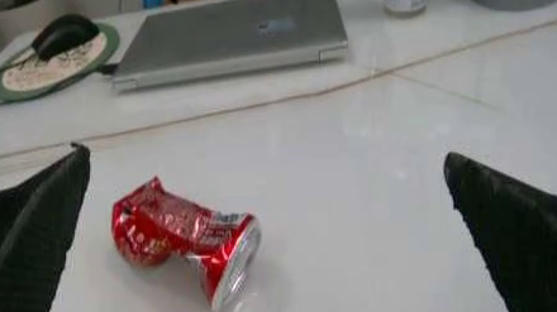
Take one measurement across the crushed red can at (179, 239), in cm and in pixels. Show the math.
Physical size ≈ 11.4 cm
Edges: (112, 211), (246, 268)
Size in the image = sqrt((246 - 112)^2 + (268 - 211)^2) = 146 px
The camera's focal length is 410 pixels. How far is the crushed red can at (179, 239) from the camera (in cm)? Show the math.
Depth = focal length * physical size / size in the image = 410 * 11.4 / 146 = 32.0 cm
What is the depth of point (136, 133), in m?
0.474
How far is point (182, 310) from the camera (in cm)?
29.9
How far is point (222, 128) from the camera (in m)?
0.449
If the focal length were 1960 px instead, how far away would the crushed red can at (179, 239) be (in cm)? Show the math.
Depth = focal length * physical size / size in the image = 1960 * 11.4 / 146 = 153.0 cm
